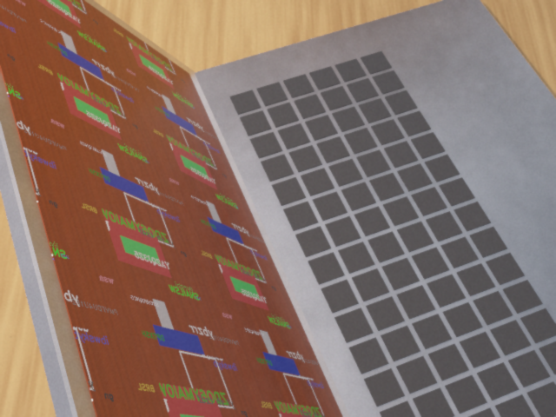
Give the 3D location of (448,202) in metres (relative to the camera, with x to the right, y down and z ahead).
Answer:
(0.103, -0.003, 0.473)

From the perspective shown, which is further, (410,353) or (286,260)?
(286,260)

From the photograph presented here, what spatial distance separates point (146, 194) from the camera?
359mm

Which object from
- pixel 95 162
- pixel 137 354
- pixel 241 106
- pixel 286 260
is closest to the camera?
pixel 137 354

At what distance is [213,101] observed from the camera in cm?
51.6

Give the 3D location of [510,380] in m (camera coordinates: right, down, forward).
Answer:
(0.122, 0.091, 0.411)

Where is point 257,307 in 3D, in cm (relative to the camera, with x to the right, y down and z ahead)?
(-1.0, 4.9, 38.6)

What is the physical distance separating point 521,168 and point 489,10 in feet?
0.498

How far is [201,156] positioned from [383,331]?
14.1 centimetres

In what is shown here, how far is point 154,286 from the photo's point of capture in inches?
12.40

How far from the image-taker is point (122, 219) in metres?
0.326

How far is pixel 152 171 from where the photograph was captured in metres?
0.379

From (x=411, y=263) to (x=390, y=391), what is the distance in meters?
0.078

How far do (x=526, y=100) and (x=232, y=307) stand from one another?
0.268 meters

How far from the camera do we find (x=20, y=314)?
446 millimetres

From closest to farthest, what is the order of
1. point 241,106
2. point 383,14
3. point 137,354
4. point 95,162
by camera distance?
1. point 137,354
2. point 95,162
3. point 241,106
4. point 383,14

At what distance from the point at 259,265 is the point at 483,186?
6.08 inches

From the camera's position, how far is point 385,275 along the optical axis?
1.463 feet

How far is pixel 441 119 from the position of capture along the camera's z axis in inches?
19.98

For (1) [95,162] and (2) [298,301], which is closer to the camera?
(1) [95,162]

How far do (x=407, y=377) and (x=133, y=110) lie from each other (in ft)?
0.655

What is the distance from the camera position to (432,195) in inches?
18.67

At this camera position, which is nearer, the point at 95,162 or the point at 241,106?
the point at 95,162
